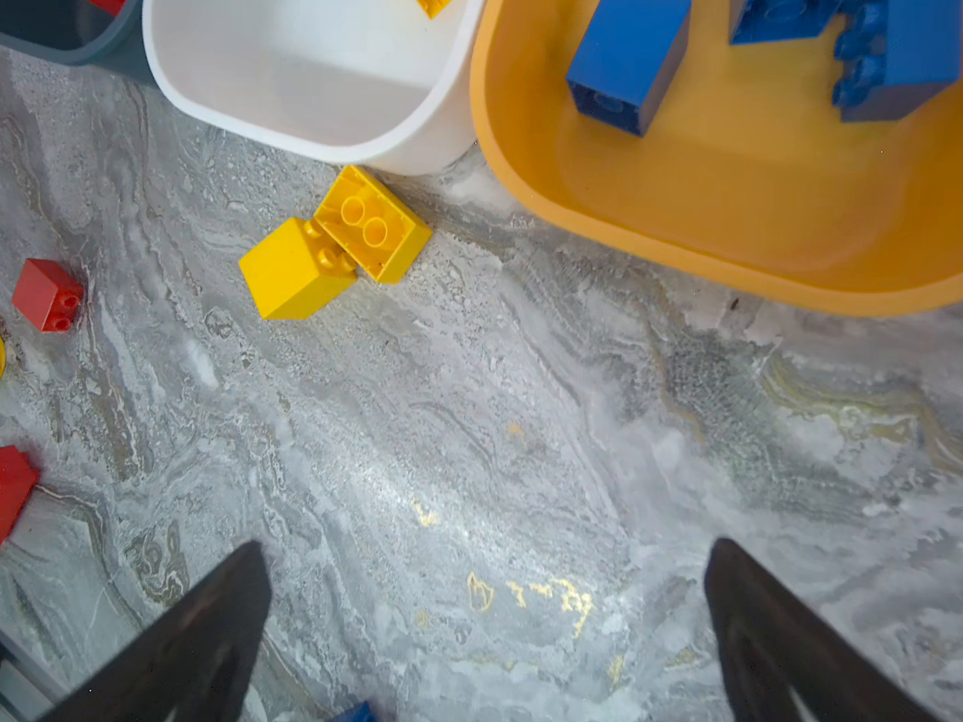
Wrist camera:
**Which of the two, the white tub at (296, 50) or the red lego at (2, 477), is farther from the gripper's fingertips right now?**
red lego

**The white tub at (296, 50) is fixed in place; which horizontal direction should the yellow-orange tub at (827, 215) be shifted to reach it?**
left

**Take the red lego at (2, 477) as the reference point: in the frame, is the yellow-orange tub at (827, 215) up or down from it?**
up

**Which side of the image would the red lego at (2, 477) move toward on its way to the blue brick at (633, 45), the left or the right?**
right

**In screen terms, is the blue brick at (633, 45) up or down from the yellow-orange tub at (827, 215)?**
up

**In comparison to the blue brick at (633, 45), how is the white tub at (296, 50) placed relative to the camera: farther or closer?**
farther

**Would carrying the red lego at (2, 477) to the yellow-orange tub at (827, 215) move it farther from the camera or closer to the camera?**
closer

